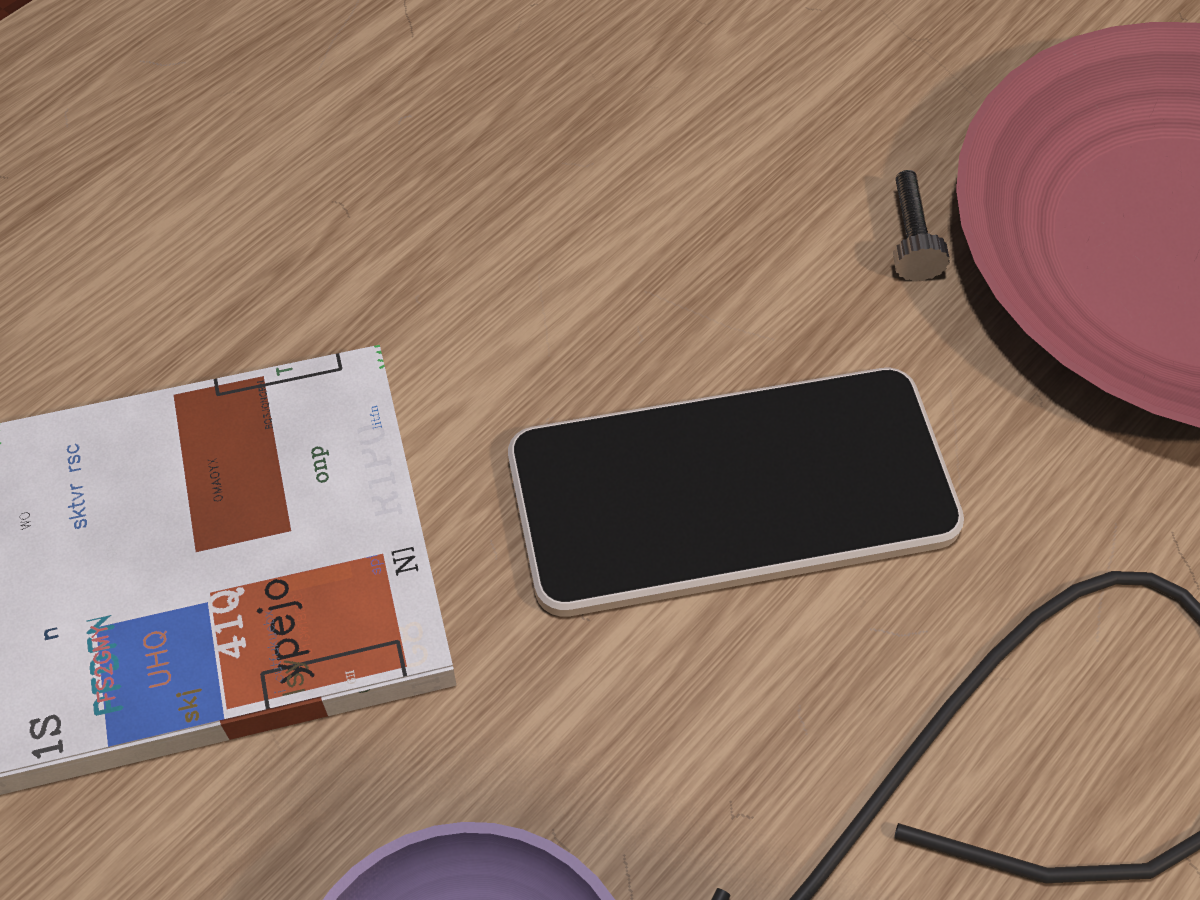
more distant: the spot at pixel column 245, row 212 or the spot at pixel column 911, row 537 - the spot at pixel column 245, row 212
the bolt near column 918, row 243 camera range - 53.0 centimetres
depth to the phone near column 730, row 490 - 49.0 centimetres
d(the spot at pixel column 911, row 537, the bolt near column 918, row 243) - 11.2 centimetres
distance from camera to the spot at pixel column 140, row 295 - 53.7 centimetres
